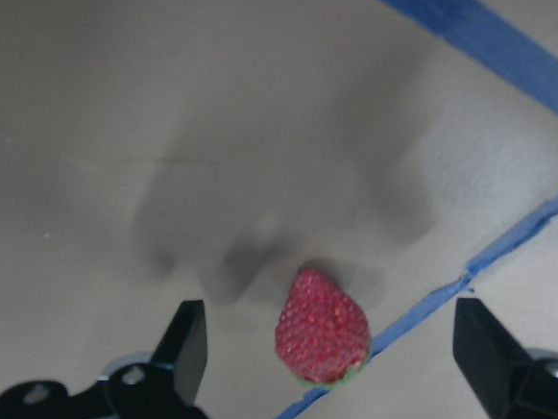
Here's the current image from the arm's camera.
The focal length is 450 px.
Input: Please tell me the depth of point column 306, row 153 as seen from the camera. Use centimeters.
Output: Point column 306, row 153 sits about 11.5 cm away.
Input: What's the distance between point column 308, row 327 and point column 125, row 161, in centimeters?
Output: 7.2 cm or so.
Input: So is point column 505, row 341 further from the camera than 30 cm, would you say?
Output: No
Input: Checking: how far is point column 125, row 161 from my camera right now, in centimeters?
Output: Maybe 11.4 cm.
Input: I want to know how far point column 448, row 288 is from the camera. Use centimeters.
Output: 16.2 cm from the camera.
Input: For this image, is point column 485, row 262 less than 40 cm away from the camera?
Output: Yes
